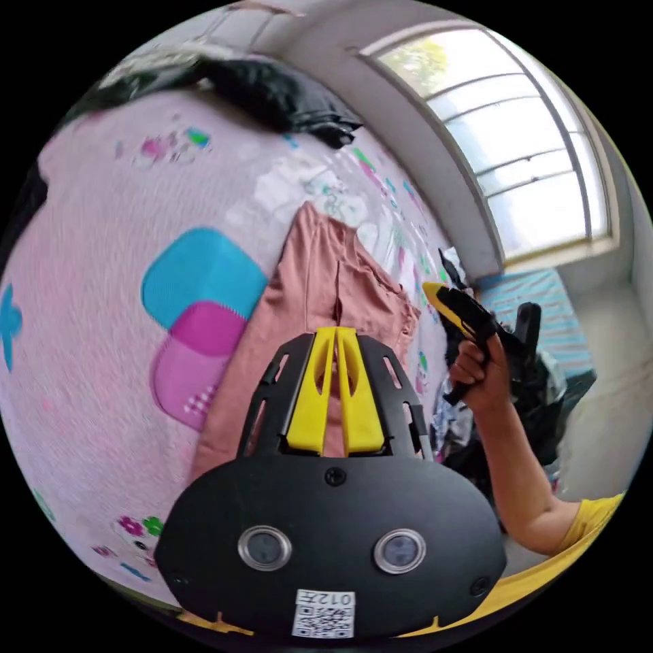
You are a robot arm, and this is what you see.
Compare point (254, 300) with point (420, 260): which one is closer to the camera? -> point (254, 300)
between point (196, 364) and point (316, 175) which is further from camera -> point (316, 175)
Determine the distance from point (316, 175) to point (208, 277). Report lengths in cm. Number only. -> 35.4
